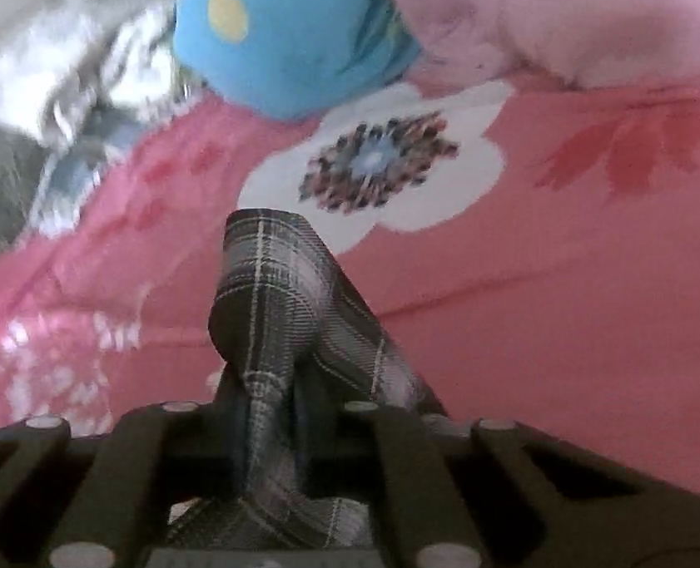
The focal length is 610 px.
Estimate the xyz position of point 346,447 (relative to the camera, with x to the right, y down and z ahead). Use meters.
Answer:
(0.000, 0.024, 0.089)

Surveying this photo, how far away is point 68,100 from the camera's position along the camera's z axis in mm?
714

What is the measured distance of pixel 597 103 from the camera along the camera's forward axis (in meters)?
0.418

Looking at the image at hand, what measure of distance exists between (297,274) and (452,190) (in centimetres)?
32.0

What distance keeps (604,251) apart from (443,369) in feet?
0.375

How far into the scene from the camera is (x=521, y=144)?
1.423 feet

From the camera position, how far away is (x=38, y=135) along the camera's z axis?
69.5 cm

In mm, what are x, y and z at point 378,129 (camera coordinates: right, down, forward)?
(26, -132, 524)

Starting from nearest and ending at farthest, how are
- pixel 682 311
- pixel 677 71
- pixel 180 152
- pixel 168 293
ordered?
pixel 682 311
pixel 677 71
pixel 168 293
pixel 180 152

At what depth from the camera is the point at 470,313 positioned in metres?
0.345

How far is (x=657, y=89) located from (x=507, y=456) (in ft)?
1.313

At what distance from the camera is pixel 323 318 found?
0.432ft

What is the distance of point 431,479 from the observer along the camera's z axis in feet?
0.243

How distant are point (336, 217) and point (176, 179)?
24.9cm

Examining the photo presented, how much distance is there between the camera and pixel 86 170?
0.707 metres

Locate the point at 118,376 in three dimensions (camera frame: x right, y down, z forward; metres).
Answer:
(-0.164, 0.069, 0.424)

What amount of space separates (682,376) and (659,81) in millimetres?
229

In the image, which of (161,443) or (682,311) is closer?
(161,443)

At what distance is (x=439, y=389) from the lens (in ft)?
1.033

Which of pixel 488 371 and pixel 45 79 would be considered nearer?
pixel 488 371

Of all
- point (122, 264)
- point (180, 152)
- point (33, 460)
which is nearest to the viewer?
point (33, 460)

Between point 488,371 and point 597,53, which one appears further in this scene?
point 597,53

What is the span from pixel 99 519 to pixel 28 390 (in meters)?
0.456
